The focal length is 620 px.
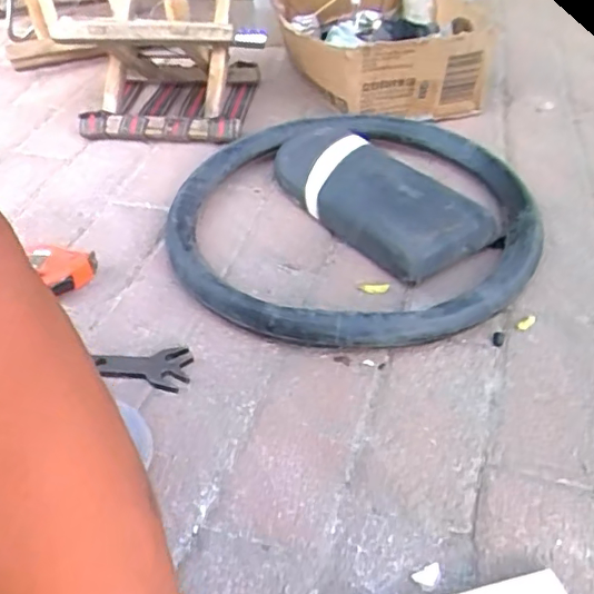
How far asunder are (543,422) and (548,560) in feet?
0.417

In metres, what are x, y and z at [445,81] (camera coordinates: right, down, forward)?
(0.220, -0.318, 0.916)

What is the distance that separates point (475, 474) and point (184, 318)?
322 millimetres

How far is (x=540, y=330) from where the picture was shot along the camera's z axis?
2.033 ft

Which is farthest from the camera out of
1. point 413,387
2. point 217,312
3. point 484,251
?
point 484,251

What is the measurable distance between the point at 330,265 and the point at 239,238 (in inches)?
4.48

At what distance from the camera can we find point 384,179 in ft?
2.437

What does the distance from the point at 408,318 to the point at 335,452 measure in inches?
5.84

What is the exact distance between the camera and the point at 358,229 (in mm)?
713

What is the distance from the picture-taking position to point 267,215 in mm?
780

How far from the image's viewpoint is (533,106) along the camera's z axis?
100.6 centimetres

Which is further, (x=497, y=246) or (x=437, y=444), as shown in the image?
(x=497, y=246)

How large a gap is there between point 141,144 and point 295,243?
0.339 meters

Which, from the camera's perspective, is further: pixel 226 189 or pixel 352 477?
pixel 226 189

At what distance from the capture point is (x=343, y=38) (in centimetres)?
98.7

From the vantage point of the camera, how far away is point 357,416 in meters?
0.549

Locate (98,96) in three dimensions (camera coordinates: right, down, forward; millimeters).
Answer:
(-335, -338, 1043)

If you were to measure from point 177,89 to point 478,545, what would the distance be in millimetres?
908

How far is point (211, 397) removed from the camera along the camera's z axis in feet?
1.871

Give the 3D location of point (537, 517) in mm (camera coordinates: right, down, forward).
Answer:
(184, 169, 473)

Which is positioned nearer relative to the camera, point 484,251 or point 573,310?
point 573,310

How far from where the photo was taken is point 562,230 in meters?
0.758

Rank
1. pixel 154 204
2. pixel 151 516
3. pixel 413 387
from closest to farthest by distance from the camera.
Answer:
pixel 151 516, pixel 413 387, pixel 154 204
